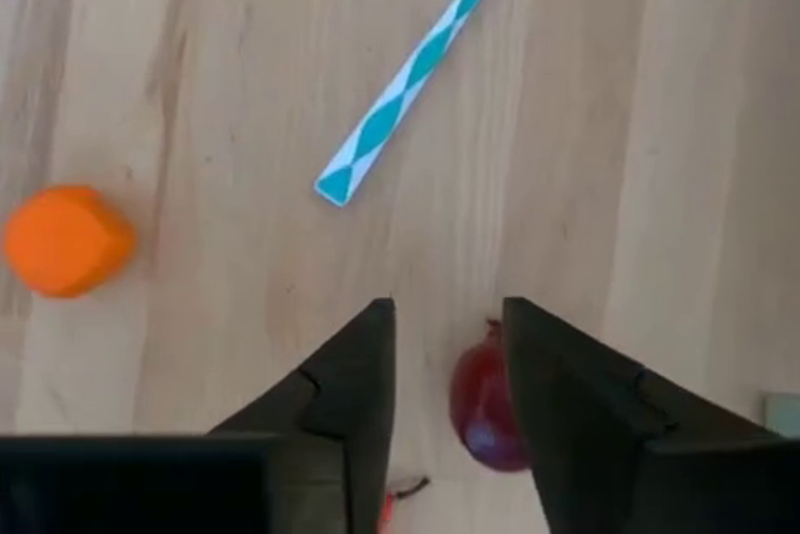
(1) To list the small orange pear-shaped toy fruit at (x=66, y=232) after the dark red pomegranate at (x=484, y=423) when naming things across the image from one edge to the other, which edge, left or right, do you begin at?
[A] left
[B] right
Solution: B
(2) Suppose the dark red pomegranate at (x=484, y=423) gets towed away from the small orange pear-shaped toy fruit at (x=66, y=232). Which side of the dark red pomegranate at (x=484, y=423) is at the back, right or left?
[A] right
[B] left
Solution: B
